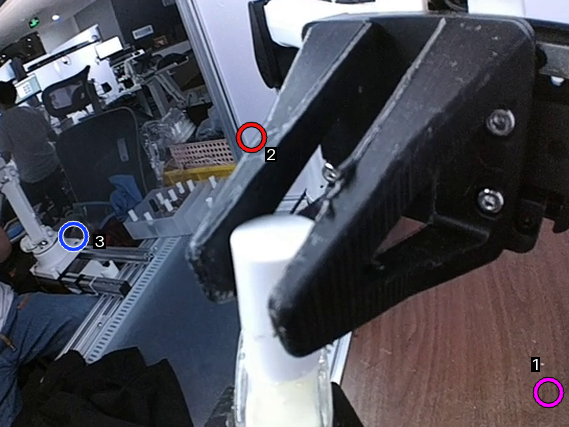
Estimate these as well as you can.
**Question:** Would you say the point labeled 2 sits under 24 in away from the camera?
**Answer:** no

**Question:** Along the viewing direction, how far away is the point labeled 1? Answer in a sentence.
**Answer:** Its depth is about 13.1 in.

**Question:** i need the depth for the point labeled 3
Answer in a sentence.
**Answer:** The point labeled 3 sits about 51.2 in away.

